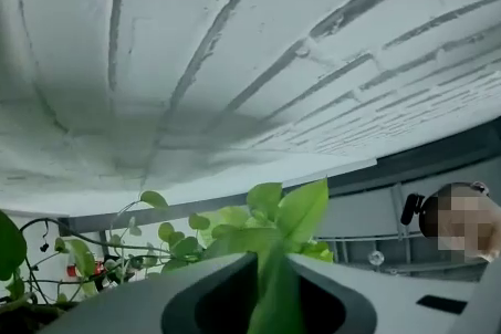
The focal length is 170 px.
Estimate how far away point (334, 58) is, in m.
0.140
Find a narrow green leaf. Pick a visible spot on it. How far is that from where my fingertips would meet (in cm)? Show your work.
Where the fingertips would meet: at (274, 242), depth ≈ 11.0 cm
Narrow green leaf: at (263, 197), depth ≈ 51.2 cm
Forward = object depth - fingertip depth = 51.2 - 11.0 = 40.2 cm
Right of the fingertips ≈ -0.5 cm
Down from the fingertips ≈ 4.4 cm
Total distance = sqrt(forward^2 + right^2 + down^2) = sqrt(40.2^2 + (-0.5)^2 + 4.4^2) = 40.4 cm
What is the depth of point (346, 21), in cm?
9.8
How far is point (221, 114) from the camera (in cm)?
21.1
